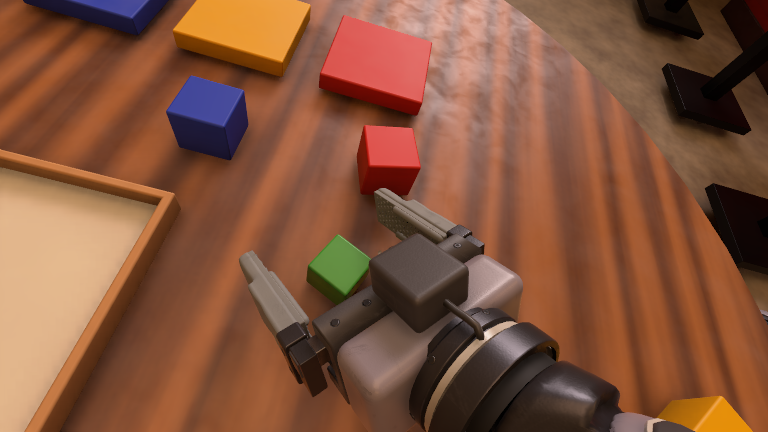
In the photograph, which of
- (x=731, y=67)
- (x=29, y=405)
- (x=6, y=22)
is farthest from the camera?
(x=731, y=67)

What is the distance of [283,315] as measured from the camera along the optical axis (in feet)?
0.632

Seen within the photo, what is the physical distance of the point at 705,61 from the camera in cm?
229.0

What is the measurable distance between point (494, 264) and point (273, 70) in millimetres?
293

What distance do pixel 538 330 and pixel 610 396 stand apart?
0.032 m

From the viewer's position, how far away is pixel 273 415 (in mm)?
235

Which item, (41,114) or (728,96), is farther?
(728,96)

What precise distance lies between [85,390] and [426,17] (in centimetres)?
50.5

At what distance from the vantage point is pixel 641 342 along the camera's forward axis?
0.317 metres

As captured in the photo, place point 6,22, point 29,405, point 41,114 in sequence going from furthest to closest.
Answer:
point 6,22
point 41,114
point 29,405

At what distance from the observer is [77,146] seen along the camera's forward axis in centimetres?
29.7

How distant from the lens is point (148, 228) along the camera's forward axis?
10.02 inches

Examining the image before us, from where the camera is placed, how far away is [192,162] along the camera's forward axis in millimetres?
312

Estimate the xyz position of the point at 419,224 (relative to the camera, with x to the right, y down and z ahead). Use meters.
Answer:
(0.023, 0.005, 0.245)

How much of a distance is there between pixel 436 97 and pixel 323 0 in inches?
7.57

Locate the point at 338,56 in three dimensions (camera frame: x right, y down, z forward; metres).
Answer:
(-0.046, -0.161, 0.381)

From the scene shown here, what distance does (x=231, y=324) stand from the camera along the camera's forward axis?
25.6 centimetres

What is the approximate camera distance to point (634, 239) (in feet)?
1.226

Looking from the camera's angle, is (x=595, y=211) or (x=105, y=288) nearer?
(x=105, y=288)

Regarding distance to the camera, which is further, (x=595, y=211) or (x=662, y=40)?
(x=662, y=40)

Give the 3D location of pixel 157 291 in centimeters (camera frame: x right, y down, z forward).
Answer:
(-15.4, 5.1, 25.7)

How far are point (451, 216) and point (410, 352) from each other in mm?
198
